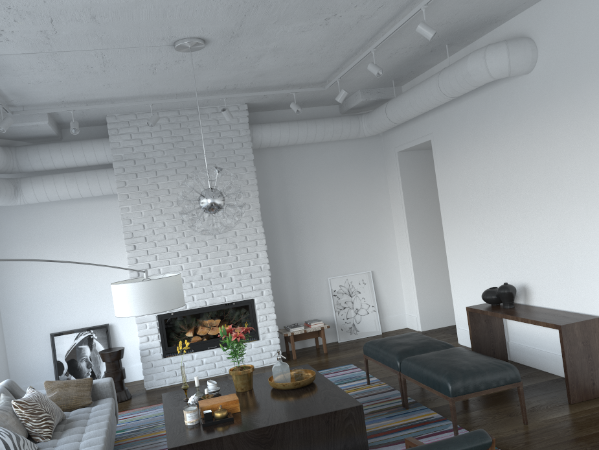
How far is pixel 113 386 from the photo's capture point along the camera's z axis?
503 cm

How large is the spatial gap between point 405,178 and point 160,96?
344cm

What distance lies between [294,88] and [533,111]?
106 inches

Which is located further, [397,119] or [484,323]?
[397,119]

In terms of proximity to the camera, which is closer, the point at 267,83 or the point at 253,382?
the point at 253,382

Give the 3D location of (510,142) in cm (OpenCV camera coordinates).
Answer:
(198, -77, 542)

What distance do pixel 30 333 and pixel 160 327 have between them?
1632 mm

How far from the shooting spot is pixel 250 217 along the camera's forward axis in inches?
276

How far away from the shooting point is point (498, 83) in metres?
5.47

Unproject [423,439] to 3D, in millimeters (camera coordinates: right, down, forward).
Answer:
(890, 1546, 4127)

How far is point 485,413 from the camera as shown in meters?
4.51

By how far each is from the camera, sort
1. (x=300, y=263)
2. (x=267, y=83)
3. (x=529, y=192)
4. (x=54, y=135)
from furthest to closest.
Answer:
(x=300, y=263) → (x=54, y=135) → (x=267, y=83) → (x=529, y=192)

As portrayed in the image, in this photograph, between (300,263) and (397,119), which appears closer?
(397,119)

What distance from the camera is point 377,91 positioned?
7.28 meters

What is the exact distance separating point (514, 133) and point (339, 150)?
2.99 m

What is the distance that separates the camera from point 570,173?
4.74 m

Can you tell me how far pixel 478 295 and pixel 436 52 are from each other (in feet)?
8.61

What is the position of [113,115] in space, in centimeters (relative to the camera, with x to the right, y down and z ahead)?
(-215, -126, 664)

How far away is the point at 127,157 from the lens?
665 centimetres

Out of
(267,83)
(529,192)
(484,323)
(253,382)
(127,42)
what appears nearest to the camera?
(127,42)

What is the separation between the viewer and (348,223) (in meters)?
7.97

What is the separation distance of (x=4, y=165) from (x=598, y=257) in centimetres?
594

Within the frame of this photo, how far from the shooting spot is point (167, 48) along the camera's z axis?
4666 millimetres
